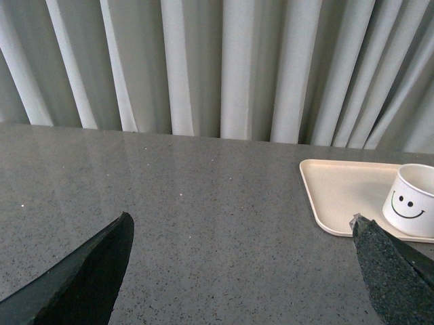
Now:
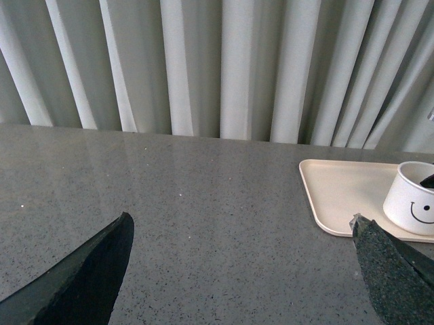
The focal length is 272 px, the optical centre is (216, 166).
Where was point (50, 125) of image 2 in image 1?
[50, 125]
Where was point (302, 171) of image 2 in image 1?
[302, 171]
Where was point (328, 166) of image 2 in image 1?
[328, 166]
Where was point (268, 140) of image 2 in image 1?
[268, 140]
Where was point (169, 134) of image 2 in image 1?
[170, 134]
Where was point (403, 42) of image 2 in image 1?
[404, 42]
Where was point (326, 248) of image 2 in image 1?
[326, 249]
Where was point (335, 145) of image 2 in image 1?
[335, 145]
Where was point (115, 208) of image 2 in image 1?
[115, 207]
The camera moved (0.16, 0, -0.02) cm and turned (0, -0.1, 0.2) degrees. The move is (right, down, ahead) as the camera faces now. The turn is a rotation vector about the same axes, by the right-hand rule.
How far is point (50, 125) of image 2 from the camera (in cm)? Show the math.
Match in image 1: (50, 125)
Lens distortion: small
Without the rotation = (50, 125) rotated by (0, 0.1, -0.2) degrees = (51, 126)
Disparity in x = 51 - 50 = 1 px, too small to triangulate
Estimated depth ≈ 75.2 cm
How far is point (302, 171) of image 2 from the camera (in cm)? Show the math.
Match in image 1: (302, 171)
Lens distortion: small
Without the rotation = (302, 171) rotated by (0, 0.1, -0.2) degrees = (303, 171)
Disparity in x = 303 - 302 = 1 px, too small to triangulate
Estimated depth ≈ 57.1 cm
